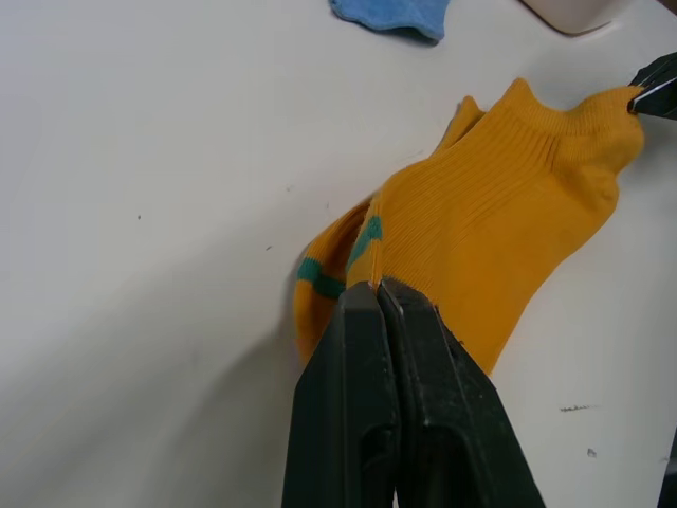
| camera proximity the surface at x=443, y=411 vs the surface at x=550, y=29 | The surface at x=443, y=411 |
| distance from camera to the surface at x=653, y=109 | 21cm |
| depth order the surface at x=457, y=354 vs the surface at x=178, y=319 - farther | The surface at x=178, y=319 |
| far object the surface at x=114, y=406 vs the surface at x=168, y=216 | The surface at x=168, y=216 |
